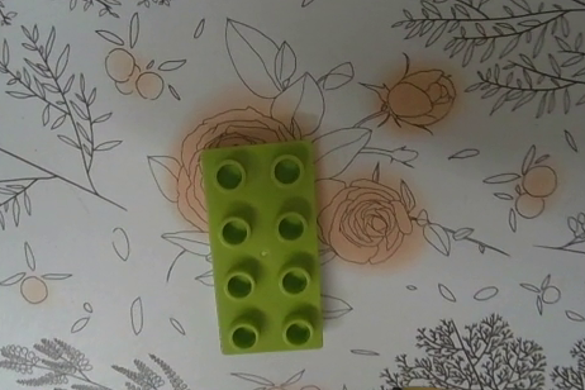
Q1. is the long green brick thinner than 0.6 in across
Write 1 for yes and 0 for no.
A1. 0

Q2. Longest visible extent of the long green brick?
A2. 2.5 in

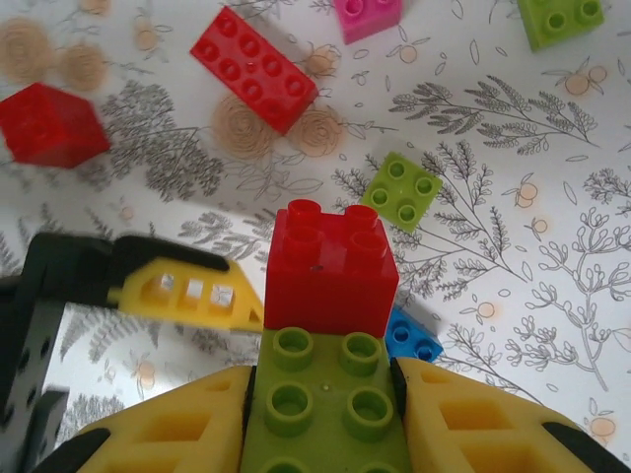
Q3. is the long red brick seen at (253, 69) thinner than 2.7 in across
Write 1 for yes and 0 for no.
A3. 1

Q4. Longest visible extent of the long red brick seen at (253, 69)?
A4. 2.6 in

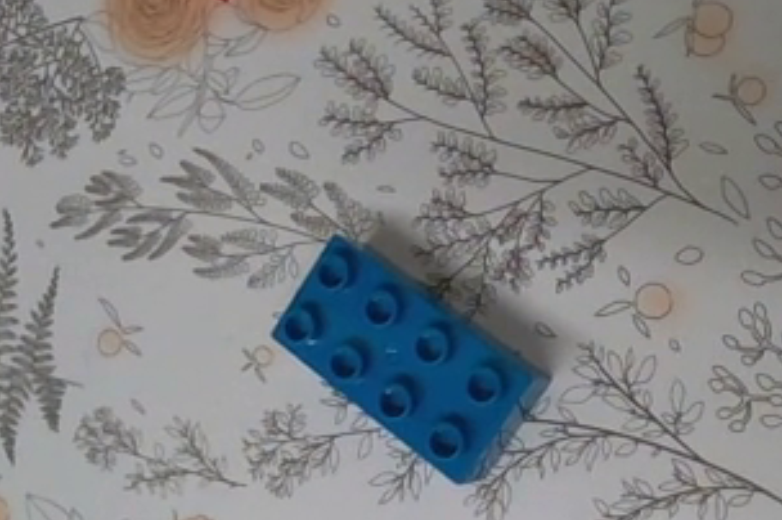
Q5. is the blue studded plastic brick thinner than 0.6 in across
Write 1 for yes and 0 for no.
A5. 0

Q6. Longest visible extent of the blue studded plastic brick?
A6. 2.6 in

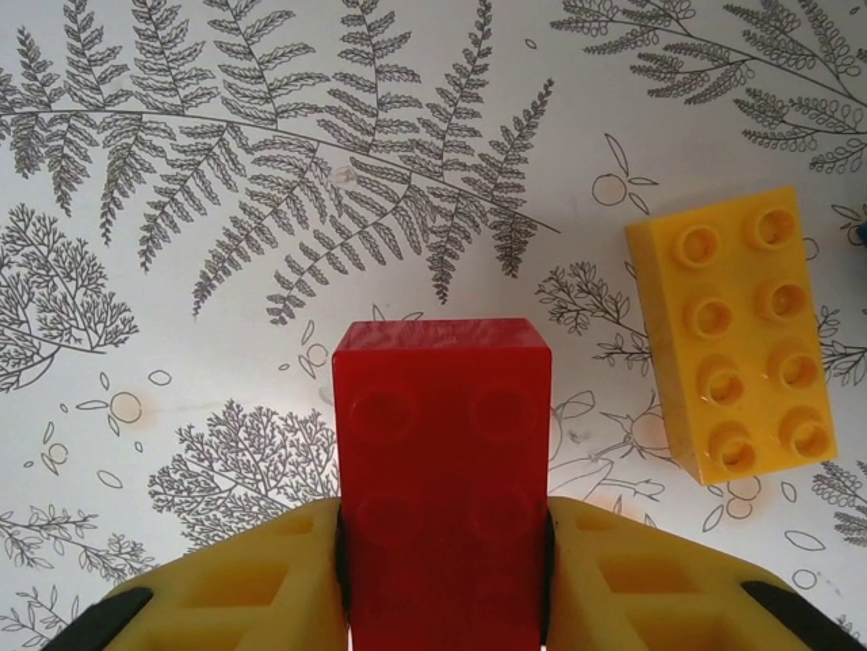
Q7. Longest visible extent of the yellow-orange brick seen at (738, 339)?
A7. 2.5 in

